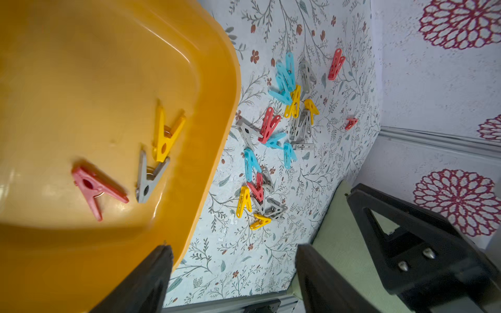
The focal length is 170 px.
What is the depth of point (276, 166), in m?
0.360
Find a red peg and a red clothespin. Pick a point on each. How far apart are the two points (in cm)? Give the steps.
Red peg: at (270, 122), depth ~ 29.4 cm
Red clothespin: at (338, 60), depth ~ 37.6 cm
Gap in the image plane ~ 21.4 cm
Depth gap = 37.6 - 29.4 = 8.2 cm
Straight-line distance = sqrt(gap in the image plane**2 + depth gap**2) = sqrt(21.4**2 + 8.2**2) = 22.9 cm
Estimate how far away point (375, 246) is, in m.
0.160
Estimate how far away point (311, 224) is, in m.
0.583
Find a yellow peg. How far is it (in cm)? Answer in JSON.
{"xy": [166, 134], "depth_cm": 19.5}
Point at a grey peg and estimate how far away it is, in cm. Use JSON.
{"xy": [147, 183], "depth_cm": 19.2}
